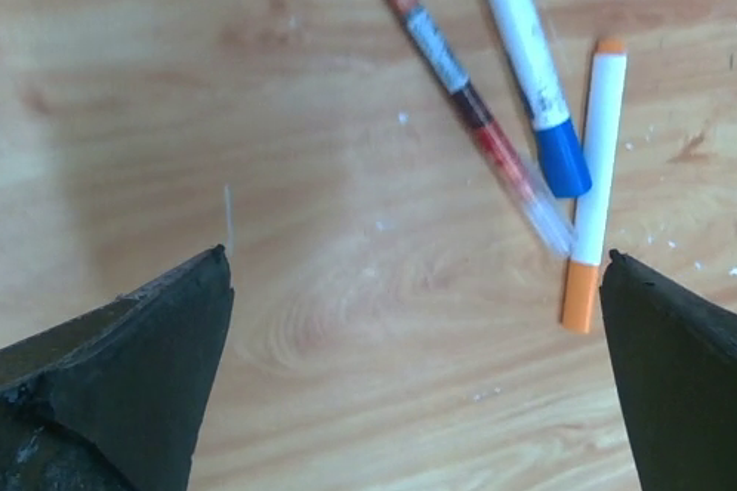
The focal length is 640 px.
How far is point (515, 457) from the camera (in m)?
0.28
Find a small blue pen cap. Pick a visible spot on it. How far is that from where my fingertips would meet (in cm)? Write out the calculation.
Where the fingertips would meet: pixel (417, 267), depth ~ 14.9 cm
Small blue pen cap: pixel (561, 160), depth ~ 24.9 cm
Forward = object depth - fingertip depth = 24.9 - 14.9 = 10.0 cm
Right of the fingertips ~ 5.5 cm
Down from the fingertips ~ -3.0 cm
Total distance = sqrt(forward**2 + right**2 + down**2) = sqrt(10.0**2 + 5.5**2 + (-3.0)**2) = 11.8 cm
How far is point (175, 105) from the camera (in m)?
0.20
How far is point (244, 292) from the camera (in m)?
0.22
